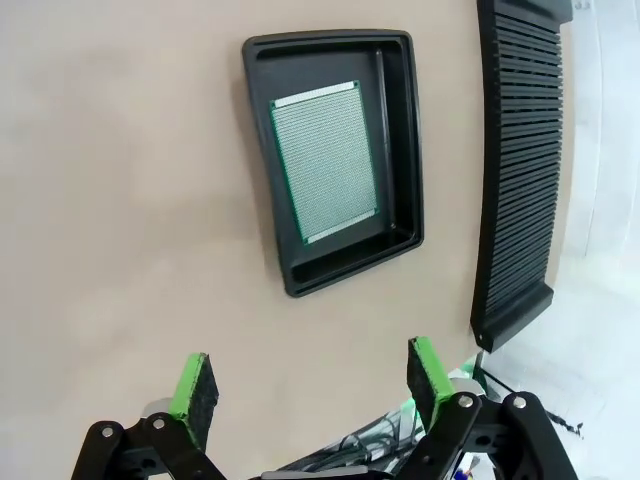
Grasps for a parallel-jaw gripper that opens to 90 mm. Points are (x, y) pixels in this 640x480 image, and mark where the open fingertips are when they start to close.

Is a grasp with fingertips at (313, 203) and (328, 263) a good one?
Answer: No

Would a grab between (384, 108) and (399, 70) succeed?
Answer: No

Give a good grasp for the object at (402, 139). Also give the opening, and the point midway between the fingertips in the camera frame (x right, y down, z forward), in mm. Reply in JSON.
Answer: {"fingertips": [[307, 25], [314, 60]], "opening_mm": 27, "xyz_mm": [-6, -144, 231]}

